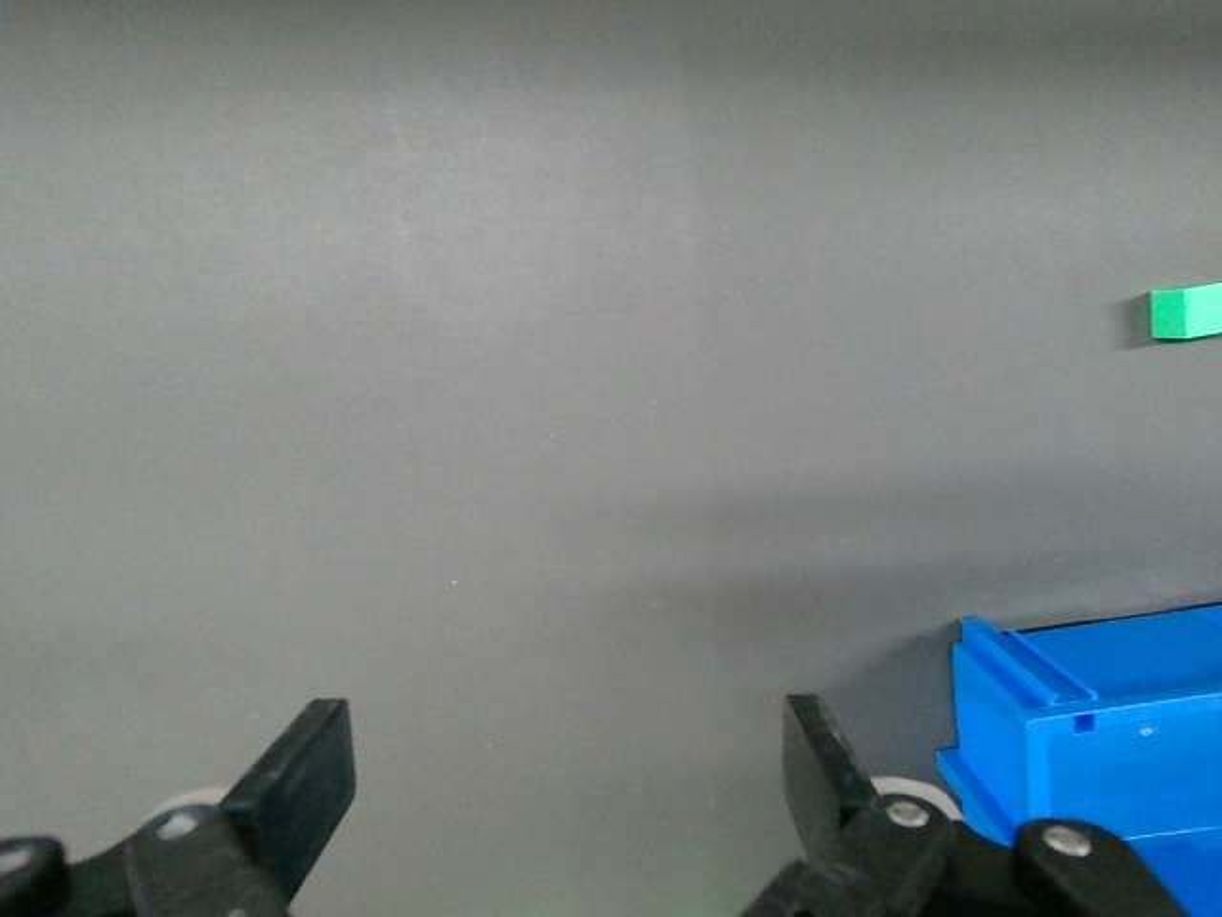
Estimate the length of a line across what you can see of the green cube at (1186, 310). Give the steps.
Physical size ≈ 3.6 cm
Opposite edges: (1184, 289), (1189, 339)
Apparent size = √((1189 - 1184)² + (339 - 289)²) = 50 px
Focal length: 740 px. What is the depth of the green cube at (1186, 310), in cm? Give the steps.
Distance = focal length · physical size / apparent size = 740 · 3.6 / 50 = 53.3 cm
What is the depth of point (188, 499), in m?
0.573
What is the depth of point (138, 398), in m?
0.558
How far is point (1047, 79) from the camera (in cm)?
51.5
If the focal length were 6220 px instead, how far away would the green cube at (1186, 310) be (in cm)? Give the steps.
Distance = focal length · physical size / apparent size = 6220 · 3.6 / 50 = 447.8 cm
